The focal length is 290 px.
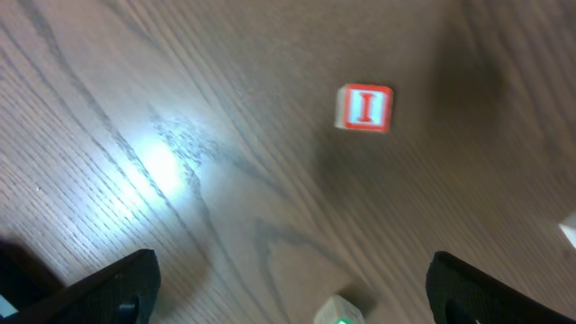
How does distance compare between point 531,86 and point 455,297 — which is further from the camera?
point 531,86

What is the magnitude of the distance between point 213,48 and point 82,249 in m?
0.192

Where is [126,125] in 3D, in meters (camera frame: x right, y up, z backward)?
(-0.125, 0.028, -0.221)

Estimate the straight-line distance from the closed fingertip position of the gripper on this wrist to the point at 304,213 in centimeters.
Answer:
13.9

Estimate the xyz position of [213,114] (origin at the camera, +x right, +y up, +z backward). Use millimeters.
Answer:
(-58, 36, -221)

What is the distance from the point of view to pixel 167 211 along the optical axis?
9.10 inches

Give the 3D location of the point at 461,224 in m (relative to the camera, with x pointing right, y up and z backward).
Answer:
(0.139, -0.051, -0.237)

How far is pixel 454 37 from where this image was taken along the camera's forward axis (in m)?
0.216

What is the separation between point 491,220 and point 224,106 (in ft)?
0.764

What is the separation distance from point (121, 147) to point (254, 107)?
4.19 inches

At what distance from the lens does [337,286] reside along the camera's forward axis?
0.795ft

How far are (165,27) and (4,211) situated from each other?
193 millimetres

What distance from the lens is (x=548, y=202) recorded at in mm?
235

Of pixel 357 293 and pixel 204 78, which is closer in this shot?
pixel 204 78

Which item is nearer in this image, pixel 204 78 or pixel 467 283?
pixel 467 283

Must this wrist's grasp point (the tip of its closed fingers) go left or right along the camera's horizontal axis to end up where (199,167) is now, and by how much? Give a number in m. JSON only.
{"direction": "left", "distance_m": 0.070}

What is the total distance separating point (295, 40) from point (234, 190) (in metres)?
0.122

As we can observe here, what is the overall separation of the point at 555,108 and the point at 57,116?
0.384 meters

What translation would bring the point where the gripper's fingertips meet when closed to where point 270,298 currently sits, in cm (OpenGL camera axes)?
(-1.6, -8.0, -14.8)

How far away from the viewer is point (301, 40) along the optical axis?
0.705 ft

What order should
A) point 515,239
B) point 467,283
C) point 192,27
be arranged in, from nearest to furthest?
point 467,283, point 192,27, point 515,239

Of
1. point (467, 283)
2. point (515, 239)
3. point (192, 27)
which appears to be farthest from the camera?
point (515, 239)

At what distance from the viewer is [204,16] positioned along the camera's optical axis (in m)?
0.212

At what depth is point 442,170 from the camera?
230 mm

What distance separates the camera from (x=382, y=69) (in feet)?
0.718

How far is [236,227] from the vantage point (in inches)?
9.20

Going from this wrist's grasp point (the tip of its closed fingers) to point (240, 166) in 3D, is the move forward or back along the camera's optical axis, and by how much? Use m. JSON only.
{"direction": "forward", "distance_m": 0.132}
